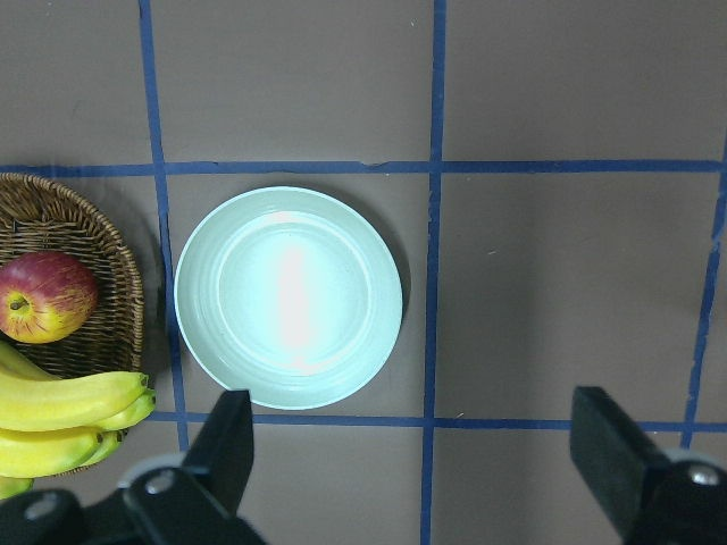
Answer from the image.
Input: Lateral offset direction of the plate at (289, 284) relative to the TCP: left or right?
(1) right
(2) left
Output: 2
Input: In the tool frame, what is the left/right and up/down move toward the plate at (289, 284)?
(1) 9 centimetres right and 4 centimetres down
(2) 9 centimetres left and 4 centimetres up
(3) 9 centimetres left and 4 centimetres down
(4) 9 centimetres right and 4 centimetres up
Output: 3
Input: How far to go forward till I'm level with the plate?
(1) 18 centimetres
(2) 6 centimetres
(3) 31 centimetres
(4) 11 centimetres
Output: 3
